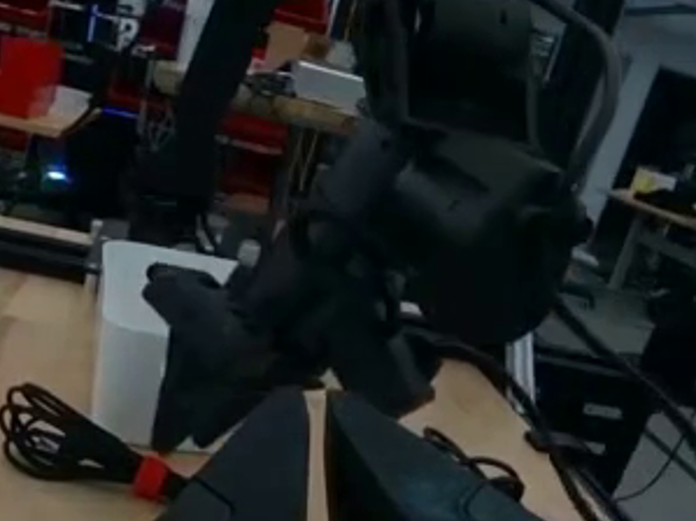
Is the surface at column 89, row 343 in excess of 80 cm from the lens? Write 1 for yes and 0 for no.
0

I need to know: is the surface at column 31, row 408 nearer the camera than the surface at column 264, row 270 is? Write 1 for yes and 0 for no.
0

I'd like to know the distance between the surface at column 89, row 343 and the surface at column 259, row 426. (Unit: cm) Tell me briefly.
About 55.5 cm.

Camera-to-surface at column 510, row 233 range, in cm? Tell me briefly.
30.6 cm.

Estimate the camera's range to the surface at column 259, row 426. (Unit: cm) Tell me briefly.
Depth: 8.7 cm.

